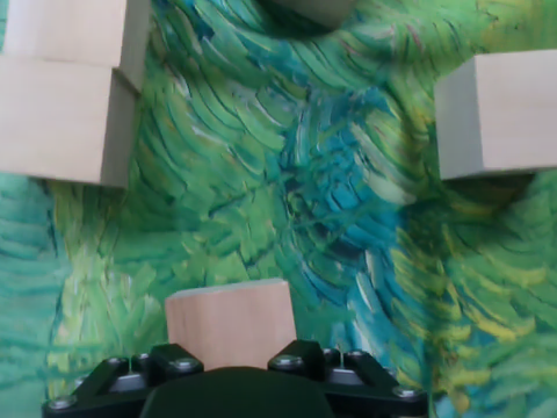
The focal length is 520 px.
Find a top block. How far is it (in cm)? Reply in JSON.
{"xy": [87, 33], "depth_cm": 26.1}
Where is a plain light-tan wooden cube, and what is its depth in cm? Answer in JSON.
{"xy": [515, 100], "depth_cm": 26.4}
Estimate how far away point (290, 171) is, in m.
0.317
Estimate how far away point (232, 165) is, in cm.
31.7
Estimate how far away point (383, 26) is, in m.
0.303
